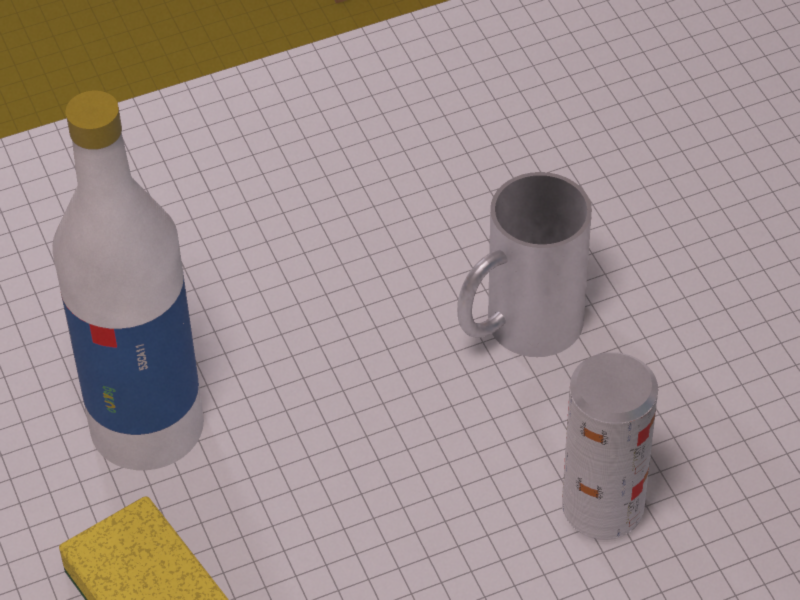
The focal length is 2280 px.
Is the bottle at (125,301) in excess of 0.9 m from the lens?
A. Yes
B. No
A. Yes
Where along the depth axis is the spot at pixel (538,280), counting from the camera?
A. 1.49 m
B. 0.81 m
A. 1.49 m
Give an estimate of the distance between the can at (608,444) and the mug at (529,273).
A. 0.16 m
B. 0.02 m
C. 0.04 m
D. 0.08 m
A. 0.16 m
what is distance of the mug at (529,273) to the camera
A. 0.39 m
B. 0.76 m
C. 1.48 m
C. 1.48 m
Distance from camera to the can at (608,444): does it exceed 3 m?
A. No
B. Yes
A. No
What's the camera's distance to the spot at pixel (547,349)?
A. 0.74 m
B. 1.54 m
C. 3.24 m
D. 0.35 m
B. 1.54 m
how far away is the spot at pixel (334,455) from the camera in this shot
A. 0.68 m
B. 2.22 m
C. 1.01 m
D. 1.50 m
D. 1.50 m
how far between the spot at pixel (538,280) and the bottle at (125,301)
A. 0.15 m
B. 0.28 m
C. 0.53 m
B. 0.28 m
